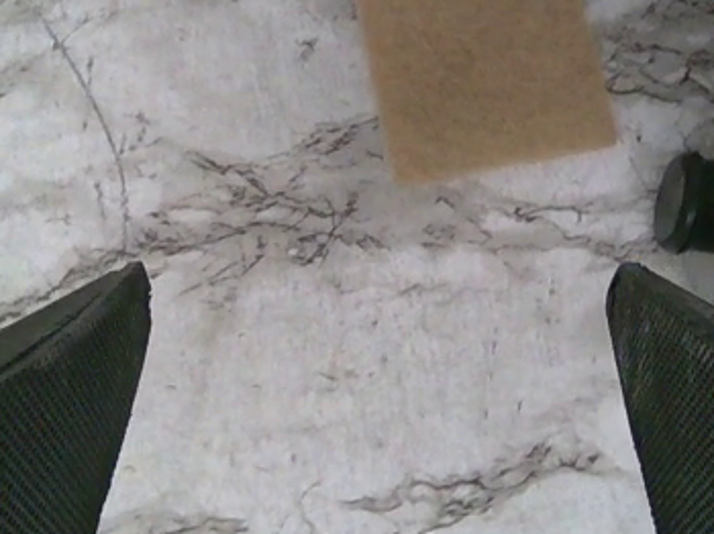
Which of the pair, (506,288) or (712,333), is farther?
(506,288)

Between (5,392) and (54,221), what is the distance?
27.2cm

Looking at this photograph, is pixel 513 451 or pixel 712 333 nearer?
pixel 712 333

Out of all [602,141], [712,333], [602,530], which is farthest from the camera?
[602,141]

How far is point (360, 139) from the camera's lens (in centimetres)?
34.8

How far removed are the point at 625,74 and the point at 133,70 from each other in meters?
0.22

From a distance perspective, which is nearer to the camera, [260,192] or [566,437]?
[566,437]

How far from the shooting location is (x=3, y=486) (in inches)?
3.86

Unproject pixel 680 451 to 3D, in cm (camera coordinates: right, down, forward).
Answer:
(4.6, 2.6, 11.3)

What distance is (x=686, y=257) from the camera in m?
0.33

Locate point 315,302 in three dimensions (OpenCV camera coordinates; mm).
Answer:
(-17, 14, 337)

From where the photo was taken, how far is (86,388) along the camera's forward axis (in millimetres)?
122

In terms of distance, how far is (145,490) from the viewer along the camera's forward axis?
0.33 meters

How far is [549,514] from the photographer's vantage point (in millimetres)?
315

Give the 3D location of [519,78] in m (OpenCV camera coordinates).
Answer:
(0.070, -0.082, 0.340)

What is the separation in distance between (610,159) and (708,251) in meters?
0.06

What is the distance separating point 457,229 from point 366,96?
0.237ft

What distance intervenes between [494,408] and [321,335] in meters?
0.08

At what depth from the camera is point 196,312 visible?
1.115ft

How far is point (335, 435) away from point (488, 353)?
0.07 metres

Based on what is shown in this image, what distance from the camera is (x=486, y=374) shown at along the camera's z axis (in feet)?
1.07

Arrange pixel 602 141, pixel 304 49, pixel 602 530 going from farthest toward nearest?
pixel 304 49
pixel 602 141
pixel 602 530

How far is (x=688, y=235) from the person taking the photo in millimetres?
299
